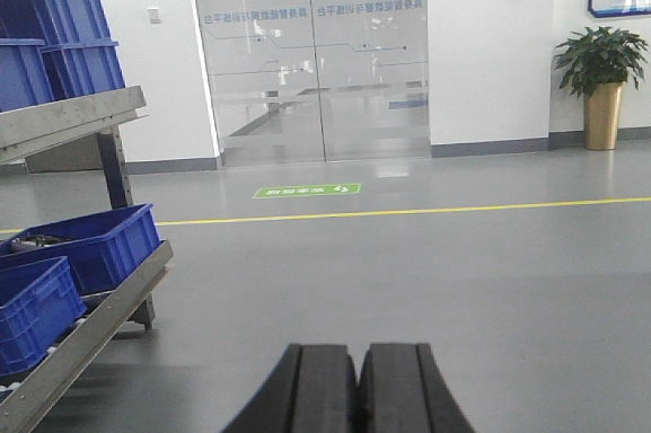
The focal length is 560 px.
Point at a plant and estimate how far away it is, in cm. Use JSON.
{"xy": [603, 56], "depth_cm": 402.2}
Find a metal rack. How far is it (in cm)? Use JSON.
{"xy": [31, 130], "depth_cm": 127.9}
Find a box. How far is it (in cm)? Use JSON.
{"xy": [41, 302], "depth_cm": 131.5}
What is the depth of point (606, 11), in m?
4.288
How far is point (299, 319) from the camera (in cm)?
207.0
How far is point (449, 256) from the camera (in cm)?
252.4
